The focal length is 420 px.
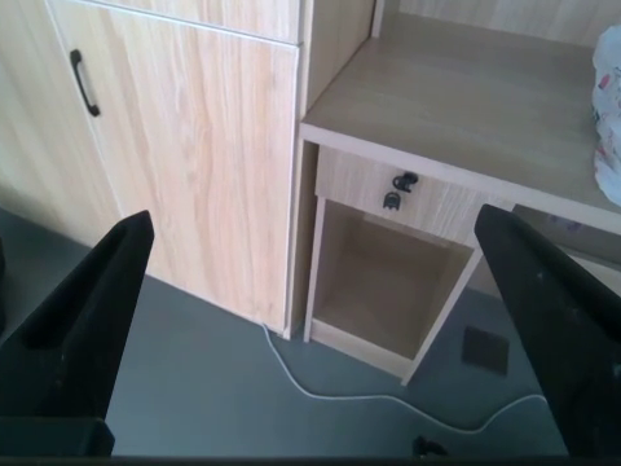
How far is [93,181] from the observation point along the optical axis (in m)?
0.922

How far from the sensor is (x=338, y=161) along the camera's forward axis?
656 millimetres

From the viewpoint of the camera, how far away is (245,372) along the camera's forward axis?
3.448 feet

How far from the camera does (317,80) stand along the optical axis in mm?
630

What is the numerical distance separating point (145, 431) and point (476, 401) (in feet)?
2.605

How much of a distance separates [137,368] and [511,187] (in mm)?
922

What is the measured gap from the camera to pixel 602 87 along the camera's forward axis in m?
0.610

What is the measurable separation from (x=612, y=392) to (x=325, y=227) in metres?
0.727

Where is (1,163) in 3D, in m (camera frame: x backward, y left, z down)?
(-1.031, 0.804, -0.181)

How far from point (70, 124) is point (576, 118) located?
898 millimetres

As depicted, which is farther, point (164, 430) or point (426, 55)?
point (164, 430)

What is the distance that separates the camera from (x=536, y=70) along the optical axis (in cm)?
76.8

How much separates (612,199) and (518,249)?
1.803ft

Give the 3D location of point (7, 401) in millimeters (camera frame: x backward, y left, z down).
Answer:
(-67, 52, 29)

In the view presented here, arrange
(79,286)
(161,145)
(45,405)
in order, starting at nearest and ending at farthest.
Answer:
(45,405), (79,286), (161,145)

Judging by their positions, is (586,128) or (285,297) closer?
(586,128)

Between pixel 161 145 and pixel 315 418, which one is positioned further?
pixel 315 418

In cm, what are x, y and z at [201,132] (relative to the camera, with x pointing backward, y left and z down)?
(-70.3, 18.6, -16.9)

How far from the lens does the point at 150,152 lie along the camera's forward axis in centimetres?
78.0

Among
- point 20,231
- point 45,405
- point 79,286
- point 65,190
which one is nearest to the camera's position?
point 45,405

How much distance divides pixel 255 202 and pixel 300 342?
1.613 ft

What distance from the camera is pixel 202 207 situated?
2.753 feet

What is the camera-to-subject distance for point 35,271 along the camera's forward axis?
116.4 centimetres
